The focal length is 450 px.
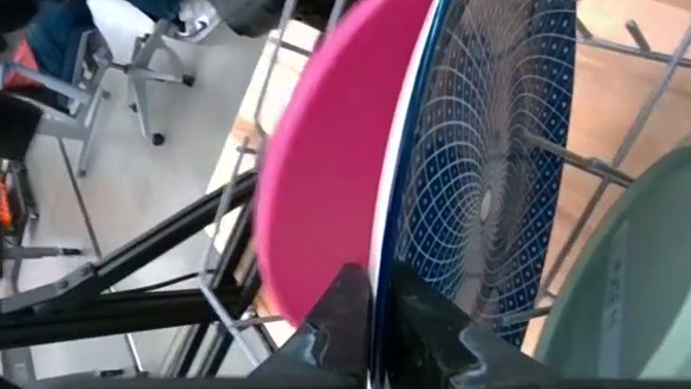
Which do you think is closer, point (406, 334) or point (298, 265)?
point (406, 334)

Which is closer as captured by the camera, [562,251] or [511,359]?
[511,359]

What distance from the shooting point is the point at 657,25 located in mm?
283

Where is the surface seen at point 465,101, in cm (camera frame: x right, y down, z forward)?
(3.4, -2.6, 12.8)

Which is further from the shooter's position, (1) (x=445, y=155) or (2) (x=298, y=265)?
(2) (x=298, y=265)

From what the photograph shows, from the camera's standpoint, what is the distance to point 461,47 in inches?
4.64

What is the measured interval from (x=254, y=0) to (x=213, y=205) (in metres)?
0.194

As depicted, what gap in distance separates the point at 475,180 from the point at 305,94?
0.065 m

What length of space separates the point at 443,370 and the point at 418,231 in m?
0.061

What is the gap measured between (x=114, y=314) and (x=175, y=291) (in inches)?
2.69

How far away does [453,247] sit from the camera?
0.142m

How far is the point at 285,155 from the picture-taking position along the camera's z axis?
0.164 meters

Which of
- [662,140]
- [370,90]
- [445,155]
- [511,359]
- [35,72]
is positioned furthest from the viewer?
[35,72]

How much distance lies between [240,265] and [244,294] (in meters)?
0.036

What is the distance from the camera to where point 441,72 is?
111mm

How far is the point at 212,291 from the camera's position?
20.43 inches

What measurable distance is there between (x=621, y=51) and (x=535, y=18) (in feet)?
0.605

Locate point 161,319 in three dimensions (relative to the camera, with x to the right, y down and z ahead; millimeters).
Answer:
(-200, 135, 477)

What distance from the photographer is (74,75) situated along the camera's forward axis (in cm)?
191.0

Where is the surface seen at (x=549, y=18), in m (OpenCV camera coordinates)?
(0.071, -0.061, 0.160)

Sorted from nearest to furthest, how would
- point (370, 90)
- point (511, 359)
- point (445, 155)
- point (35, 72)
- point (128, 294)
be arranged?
point (511, 359)
point (445, 155)
point (370, 90)
point (128, 294)
point (35, 72)

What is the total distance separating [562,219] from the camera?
1.030 feet

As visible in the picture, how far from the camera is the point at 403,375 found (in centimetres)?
8.2
